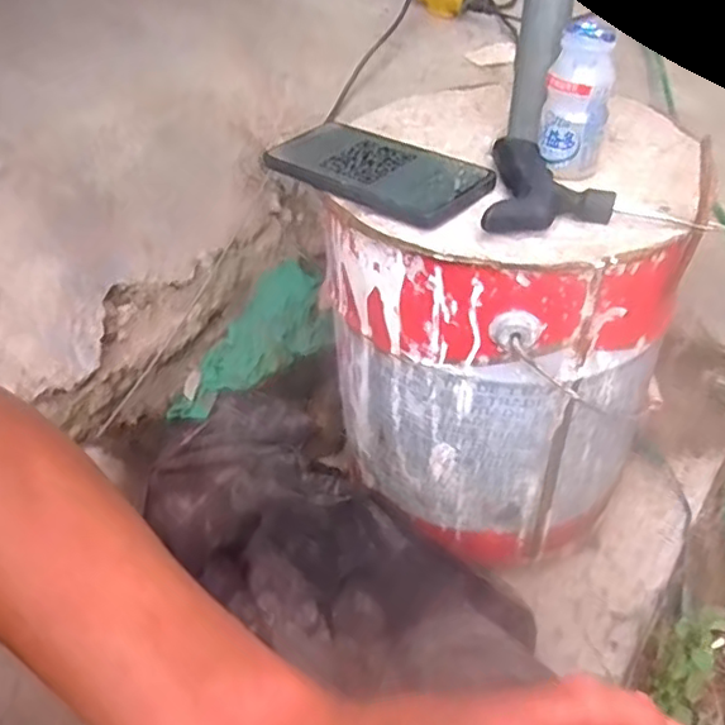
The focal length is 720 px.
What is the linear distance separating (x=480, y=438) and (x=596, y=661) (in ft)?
0.763

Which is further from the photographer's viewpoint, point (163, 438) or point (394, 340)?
point (163, 438)

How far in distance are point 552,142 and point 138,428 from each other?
53.8cm

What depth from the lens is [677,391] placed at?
79.2 cm

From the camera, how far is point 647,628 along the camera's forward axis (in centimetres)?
64.4

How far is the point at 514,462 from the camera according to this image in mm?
555

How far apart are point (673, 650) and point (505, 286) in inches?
12.78

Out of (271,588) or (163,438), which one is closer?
(271,588)

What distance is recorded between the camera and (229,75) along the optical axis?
1055 mm

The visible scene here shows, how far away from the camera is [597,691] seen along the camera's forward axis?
8.97 inches

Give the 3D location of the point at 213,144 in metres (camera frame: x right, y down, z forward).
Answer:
(-0.200, -0.291, 0.958)

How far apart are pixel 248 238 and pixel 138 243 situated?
0.476ft

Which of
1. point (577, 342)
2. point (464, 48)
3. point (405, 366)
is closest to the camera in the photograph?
point (577, 342)

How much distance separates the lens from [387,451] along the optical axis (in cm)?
60.3

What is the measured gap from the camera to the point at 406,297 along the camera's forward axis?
479 millimetres

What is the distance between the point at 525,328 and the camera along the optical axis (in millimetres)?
451

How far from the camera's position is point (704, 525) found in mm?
690

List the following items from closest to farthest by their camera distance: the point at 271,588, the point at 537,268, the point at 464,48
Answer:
the point at 537,268 < the point at 271,588 < the point at 464,48

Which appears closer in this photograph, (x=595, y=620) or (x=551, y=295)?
(x=551, y=295)

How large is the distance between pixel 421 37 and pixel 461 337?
2.754ft

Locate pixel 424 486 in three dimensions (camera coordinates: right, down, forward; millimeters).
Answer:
(52, 104, 599)

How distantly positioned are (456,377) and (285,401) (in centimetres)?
36.2

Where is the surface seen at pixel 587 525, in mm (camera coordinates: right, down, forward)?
(203, 147, 645)
